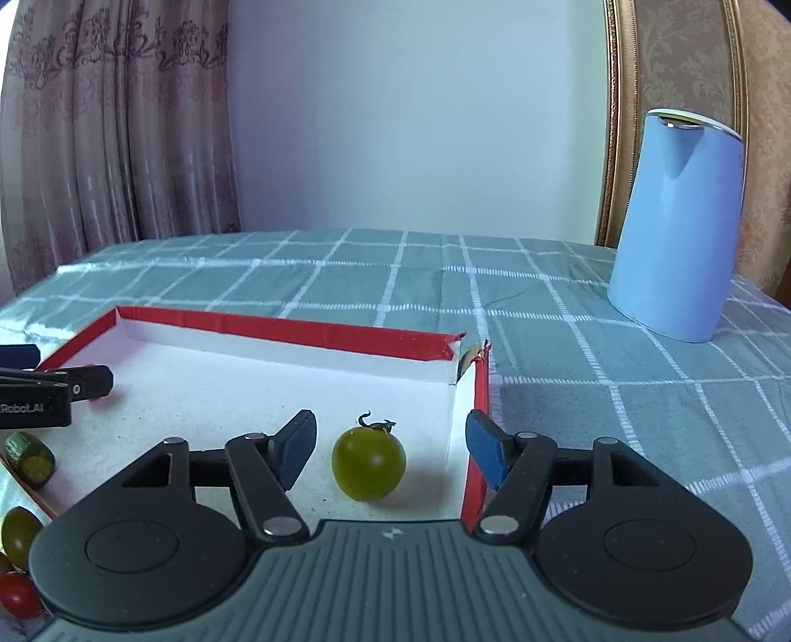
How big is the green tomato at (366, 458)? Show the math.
True size ≈ 2.9 cm
Edges: (332, 470), (402, 446)
Apparent size = sqrt((402 - 332)^2 + (470 - 446)^2) = 74 px
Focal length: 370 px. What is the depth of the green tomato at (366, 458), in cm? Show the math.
Depth = focal length * true size / apparent size = 370 * 2.9 / 74 = 14.5 cm
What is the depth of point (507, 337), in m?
0.30
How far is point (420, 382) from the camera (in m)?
0.24
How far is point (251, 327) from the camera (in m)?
0.26
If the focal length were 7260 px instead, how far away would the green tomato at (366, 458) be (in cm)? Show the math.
Depth = focal length * true size / apparent size = 7260 * 2.9 / 74 = 284.5 cm
